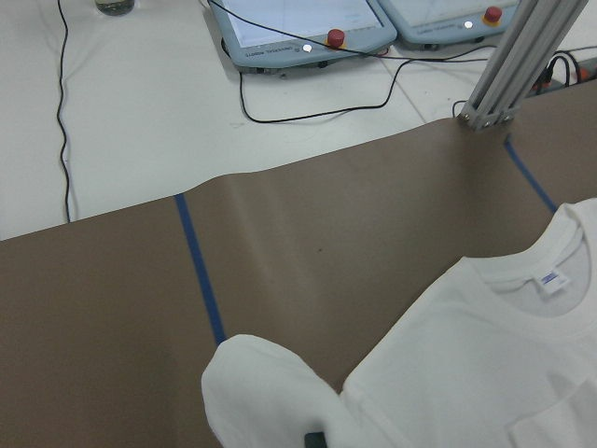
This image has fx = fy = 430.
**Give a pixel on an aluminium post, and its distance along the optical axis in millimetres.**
x=508, y=65, 467 mm

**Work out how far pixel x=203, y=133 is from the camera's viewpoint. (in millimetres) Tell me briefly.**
I'd say 656 mm.

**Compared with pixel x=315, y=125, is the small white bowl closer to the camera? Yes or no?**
I don't see a small white bowl.

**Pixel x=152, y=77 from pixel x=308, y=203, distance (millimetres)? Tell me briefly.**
My estimate is 404 mm.

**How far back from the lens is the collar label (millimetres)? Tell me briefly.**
I'd say 448 mm.

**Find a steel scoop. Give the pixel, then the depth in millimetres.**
I can't spot any steel scoop.

